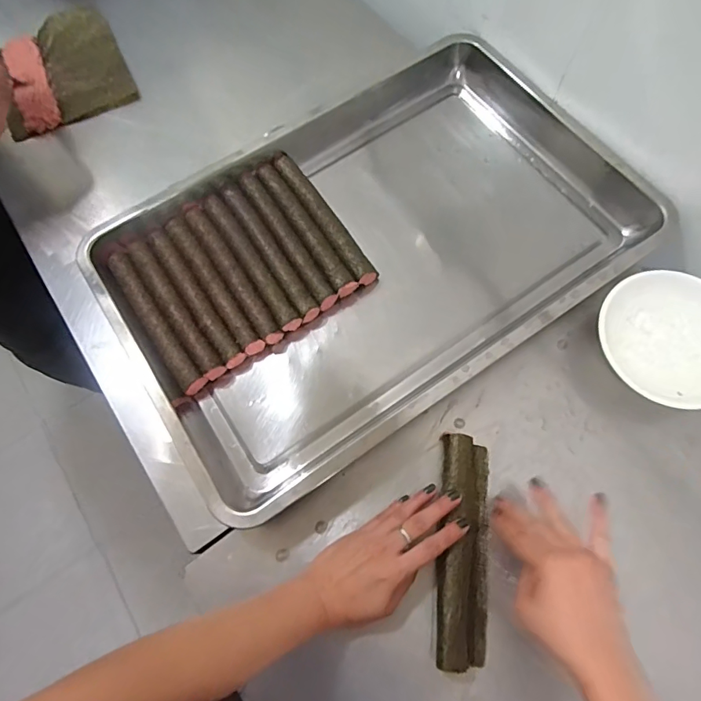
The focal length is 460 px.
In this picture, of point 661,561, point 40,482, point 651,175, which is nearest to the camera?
point 661,561

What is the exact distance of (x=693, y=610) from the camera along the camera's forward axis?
441mm

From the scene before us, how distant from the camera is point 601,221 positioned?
0.565m

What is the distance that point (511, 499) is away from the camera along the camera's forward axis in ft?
1.438

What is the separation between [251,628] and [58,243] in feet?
1.669

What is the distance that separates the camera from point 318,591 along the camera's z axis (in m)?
0.400

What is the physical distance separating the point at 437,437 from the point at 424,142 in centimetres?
39.4

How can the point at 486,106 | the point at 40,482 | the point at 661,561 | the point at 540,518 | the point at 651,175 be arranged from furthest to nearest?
the point at 40,482, the point at 486,106, the point at 651,175, the point at 661,561, the point at 540,518

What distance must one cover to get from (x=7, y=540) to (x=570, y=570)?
4.730 ft

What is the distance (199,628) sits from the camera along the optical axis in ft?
1.073

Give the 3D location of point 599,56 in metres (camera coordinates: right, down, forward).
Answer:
(0.281, -0.332, 0.522)

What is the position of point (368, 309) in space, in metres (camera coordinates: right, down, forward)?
(0.021, -0.049, 0.545)

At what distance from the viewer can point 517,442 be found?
1.587 feet

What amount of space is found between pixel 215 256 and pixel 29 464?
1.137m

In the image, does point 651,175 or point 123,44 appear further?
point 123,44

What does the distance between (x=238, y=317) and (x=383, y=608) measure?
12.76 inches

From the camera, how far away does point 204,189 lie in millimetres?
574

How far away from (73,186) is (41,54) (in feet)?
0.684

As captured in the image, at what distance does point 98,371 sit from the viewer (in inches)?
20.37

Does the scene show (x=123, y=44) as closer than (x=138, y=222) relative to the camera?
No

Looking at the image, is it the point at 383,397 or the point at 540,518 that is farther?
the point at 383,397

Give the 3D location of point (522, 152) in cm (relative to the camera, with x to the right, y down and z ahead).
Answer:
(22.4, -25.7, 60.1)

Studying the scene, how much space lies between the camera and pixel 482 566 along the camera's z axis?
1.446 ft
